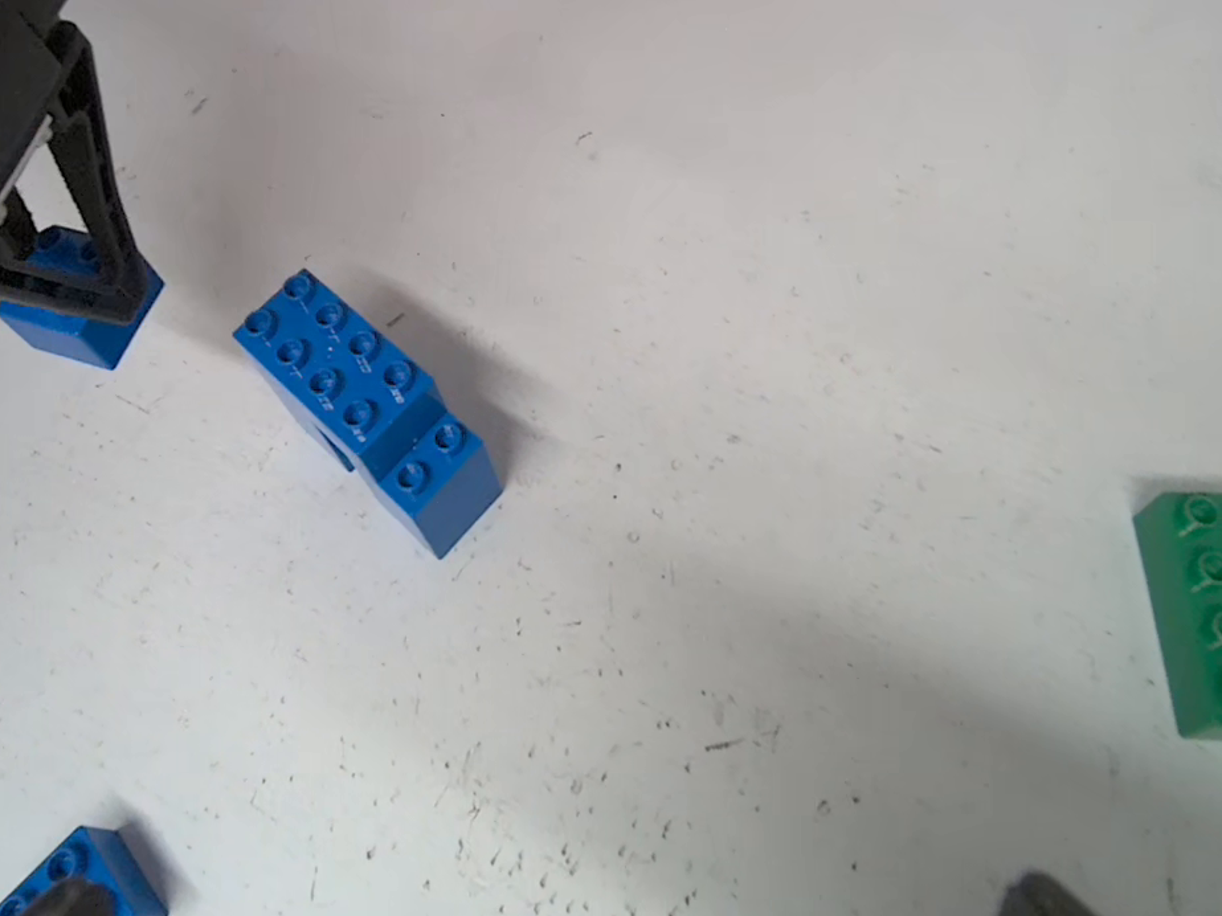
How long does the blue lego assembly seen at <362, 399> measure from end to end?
Maybe 94mm.
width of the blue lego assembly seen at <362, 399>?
Probably around 34mm.
